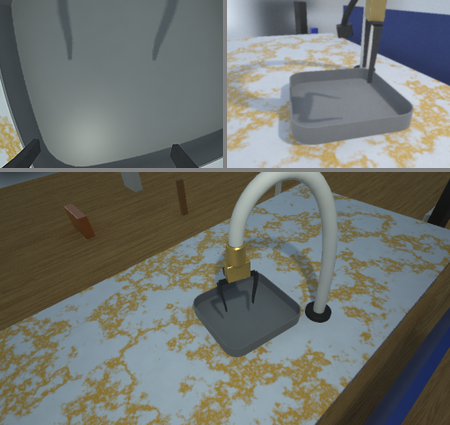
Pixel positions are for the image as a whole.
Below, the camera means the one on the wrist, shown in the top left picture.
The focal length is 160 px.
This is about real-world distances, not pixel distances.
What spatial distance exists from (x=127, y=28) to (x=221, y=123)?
20.2cm

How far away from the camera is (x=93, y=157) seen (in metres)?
0.210

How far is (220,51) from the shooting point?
0.660 ft

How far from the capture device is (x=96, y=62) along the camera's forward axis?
0.633 feet

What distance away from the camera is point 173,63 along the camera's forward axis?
0.199 meters

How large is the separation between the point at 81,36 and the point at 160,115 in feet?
0.466

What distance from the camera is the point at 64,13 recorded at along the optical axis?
18.2cm

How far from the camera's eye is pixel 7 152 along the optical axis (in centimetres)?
20.5

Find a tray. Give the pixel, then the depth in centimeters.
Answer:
(123, 72), 19.7 centimeters

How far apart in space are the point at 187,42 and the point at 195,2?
6.0cm

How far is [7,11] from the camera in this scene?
170 mm

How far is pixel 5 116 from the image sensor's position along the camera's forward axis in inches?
7.77

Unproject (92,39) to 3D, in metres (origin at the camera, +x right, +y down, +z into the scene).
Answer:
(-0.023, -0.052, 0.189)

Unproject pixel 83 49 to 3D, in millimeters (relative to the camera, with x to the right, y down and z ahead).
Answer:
(-33, -41, 190)
